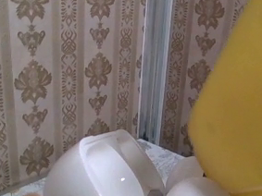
How far from the camera would you say the spot at (74,95) is? -> 70.2 cm
For this image, is the spot at (125,88) less than 34 cm away from the camera? -> no
how far away is the spot at (146,8) from the camera in this shot -> 78.0 cm
